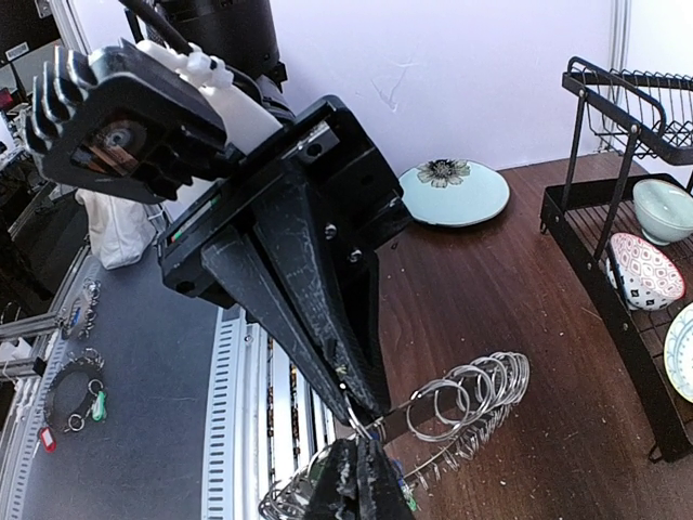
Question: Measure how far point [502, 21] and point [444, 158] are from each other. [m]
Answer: 0.301 m

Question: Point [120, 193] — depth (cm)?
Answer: 8.8 cm

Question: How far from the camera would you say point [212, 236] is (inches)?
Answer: 5.0 in

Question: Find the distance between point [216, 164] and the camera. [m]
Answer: 0.118 m

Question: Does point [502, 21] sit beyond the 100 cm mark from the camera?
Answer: nope

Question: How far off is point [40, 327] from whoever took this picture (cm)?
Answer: 54.7 cm

